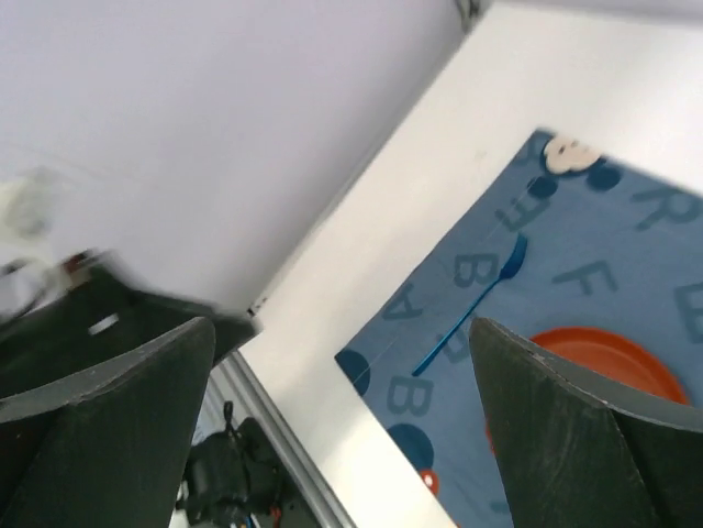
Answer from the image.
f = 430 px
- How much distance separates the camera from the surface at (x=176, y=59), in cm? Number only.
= 53.3
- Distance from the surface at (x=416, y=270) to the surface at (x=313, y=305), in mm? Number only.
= 174
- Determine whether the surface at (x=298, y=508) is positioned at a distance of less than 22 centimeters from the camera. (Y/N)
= N
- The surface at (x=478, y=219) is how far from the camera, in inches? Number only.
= 21.8
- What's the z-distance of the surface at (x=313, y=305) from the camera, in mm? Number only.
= 657
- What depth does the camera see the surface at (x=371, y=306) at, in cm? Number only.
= 59.6
